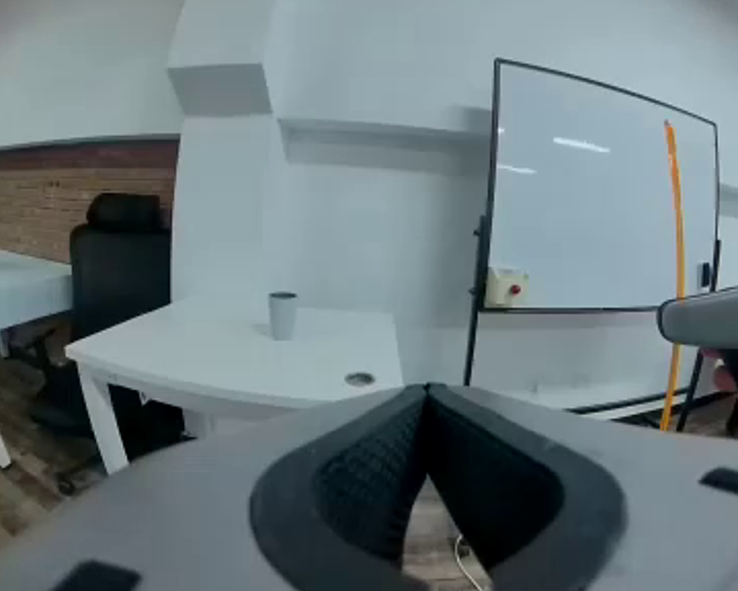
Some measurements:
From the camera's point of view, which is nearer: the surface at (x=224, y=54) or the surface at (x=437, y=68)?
The surface at (x=224, y=54).
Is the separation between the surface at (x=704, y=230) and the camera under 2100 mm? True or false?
True.
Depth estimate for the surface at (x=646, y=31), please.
828 mm.
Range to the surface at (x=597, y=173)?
876 mm.
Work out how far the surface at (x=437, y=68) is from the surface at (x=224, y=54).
797 mm.
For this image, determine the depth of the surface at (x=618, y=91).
793 mm.
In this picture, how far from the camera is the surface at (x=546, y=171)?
888 mm.
